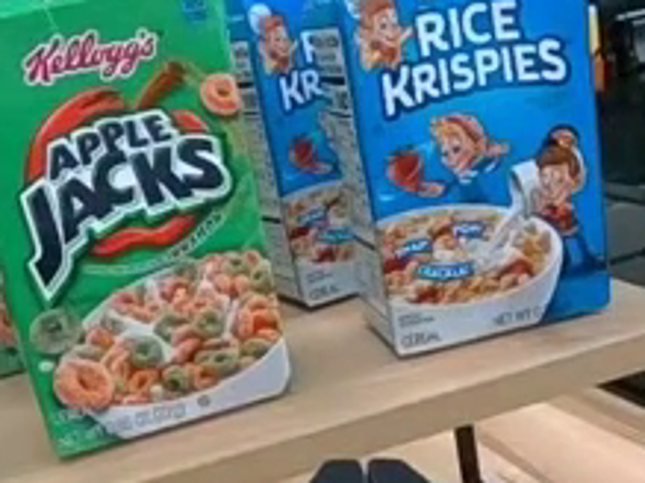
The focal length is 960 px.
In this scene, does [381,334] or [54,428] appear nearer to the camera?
[54,428]

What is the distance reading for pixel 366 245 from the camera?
317mm

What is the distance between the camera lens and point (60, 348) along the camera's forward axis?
265 millimetres

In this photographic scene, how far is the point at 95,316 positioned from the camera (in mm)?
268

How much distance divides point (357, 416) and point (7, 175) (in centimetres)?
11.8

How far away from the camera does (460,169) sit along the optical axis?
0.991ft

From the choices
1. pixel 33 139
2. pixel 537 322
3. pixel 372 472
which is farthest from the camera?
pixel 537 322

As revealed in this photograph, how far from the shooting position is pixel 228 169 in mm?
279

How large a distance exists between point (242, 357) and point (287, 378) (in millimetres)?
17

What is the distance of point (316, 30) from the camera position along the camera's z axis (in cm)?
31.1

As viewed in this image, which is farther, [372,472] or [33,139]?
[33,139]

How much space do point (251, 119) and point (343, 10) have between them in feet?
0.303

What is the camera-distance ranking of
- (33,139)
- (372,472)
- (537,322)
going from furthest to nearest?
(537,322), (33,139), (372,472)

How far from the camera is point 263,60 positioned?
1.186 ft

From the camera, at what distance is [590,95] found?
1.012ft

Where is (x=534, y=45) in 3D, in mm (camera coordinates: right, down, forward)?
(64, -59, 300)

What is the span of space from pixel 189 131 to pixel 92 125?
0.090ft

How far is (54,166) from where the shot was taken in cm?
26.0

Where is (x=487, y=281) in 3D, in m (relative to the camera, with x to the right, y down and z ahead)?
(0.053, 0.014, 0.313)

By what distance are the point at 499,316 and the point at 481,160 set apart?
0.172 feet

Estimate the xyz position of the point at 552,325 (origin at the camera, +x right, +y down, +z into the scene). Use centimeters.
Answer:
(7.6, 2.9, 32.0)

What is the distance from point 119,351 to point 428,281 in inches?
3.98
